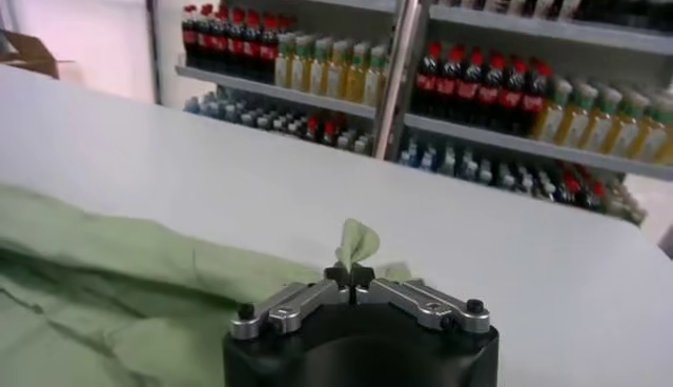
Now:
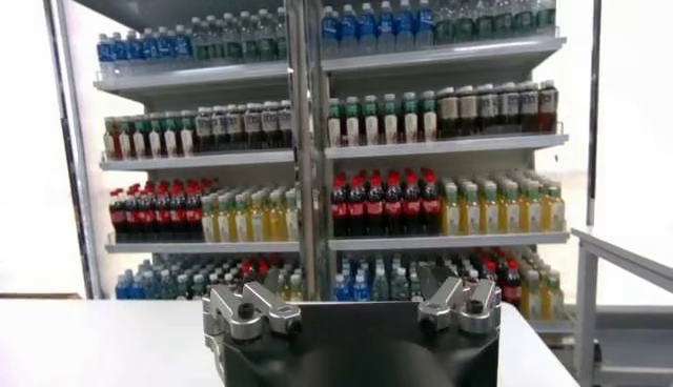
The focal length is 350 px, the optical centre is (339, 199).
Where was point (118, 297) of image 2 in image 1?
hidden
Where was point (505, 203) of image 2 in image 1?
[621, 121]
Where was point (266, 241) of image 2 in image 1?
[338, 99]
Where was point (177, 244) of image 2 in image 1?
[246, 81]
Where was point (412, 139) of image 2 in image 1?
[541, 14]
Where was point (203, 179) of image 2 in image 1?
[280, 15]
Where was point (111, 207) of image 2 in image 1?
[184, 25]
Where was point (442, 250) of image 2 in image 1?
[519, 154]
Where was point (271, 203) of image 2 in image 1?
[354, 58]
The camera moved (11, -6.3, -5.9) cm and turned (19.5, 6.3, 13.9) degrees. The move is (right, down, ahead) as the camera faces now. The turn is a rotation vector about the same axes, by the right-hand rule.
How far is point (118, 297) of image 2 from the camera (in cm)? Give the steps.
In image 1: hidden, so can't triangulate
Estimated depth ≈ 150.7 cm
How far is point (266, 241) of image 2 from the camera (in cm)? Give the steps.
In image 1: (338, 99)
Lens distortion: small
Corrected for the turn = (338, 99) rotated by (-19.5, -6.3, -13.9) degrees = (291, 227)
Parallax in x = 291 - 266 = 25 px
Pixels from centre = 291 - 339 = -48 px
Depth = (focal length × move right - pixels from centre × move ahead) / parallax = (350 × 11 - (-48) × (-5.9)) / 25 = (3850 - 283.2) / 25 = 3566.8 / 25 = 142.7 cm
